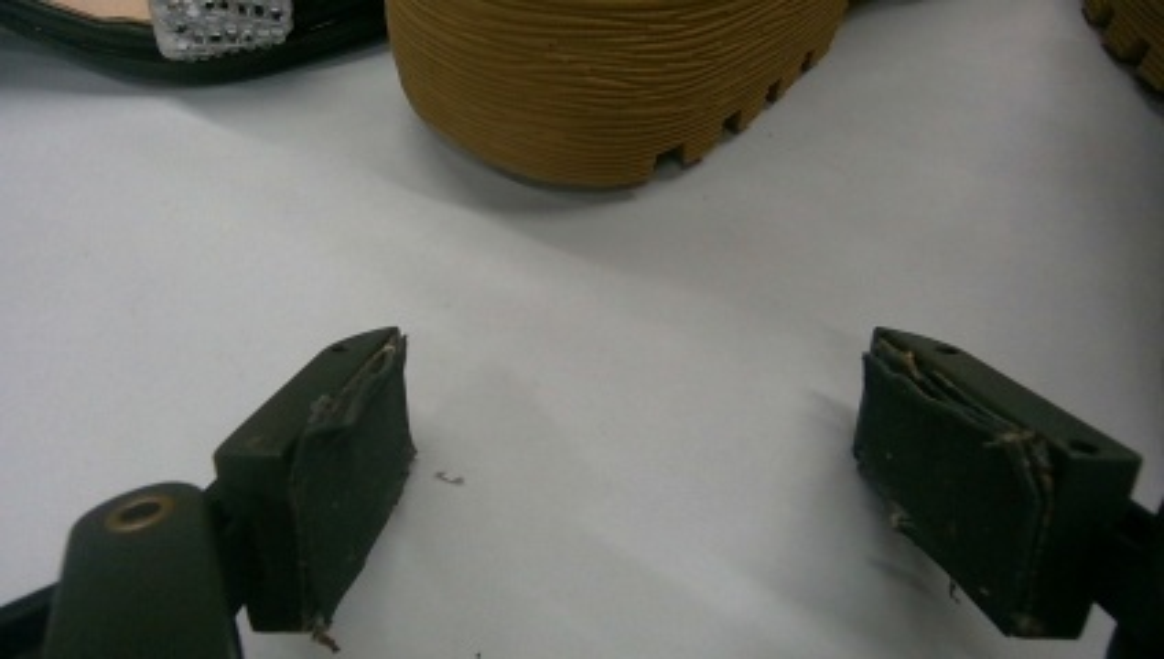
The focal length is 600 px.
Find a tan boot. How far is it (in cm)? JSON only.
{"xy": [605, 83], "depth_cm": 11.3}
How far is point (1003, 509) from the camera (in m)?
0.063
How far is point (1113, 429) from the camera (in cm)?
10.7
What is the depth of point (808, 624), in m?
0.090
